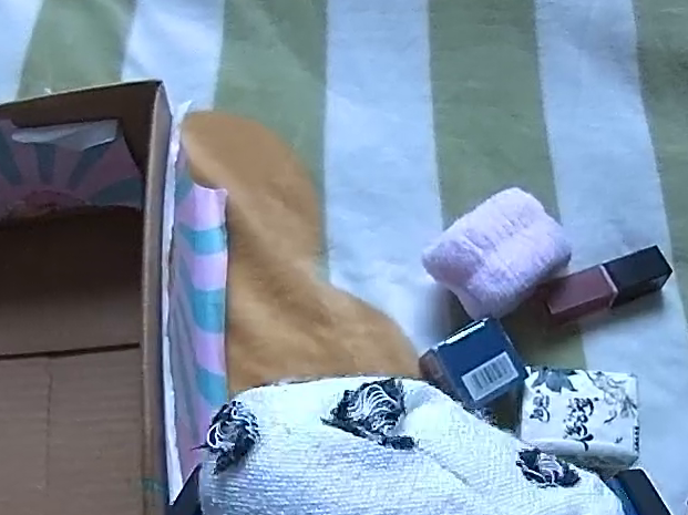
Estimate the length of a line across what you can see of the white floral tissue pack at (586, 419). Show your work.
Actual size ≈ 6.7 cm
Edge pixels: (520, 413), (638, 425)
Apparent size = √((638 − 520)² + (425 − 413)²) = 119 px
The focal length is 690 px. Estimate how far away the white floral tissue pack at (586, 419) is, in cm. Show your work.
Distance from the camera = focal length × actual size ÷ apparent size = 690 × 6.7 ÷ 119 = 38.8 cm
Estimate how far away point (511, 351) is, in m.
0.365
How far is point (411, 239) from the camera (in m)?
0.404
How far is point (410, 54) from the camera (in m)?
0.444
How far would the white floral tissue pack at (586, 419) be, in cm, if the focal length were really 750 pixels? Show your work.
Distance from the camera = focal length × actual size ÷ apparent size = 750 × 6.7 ÷ 119 = 42.2 cm
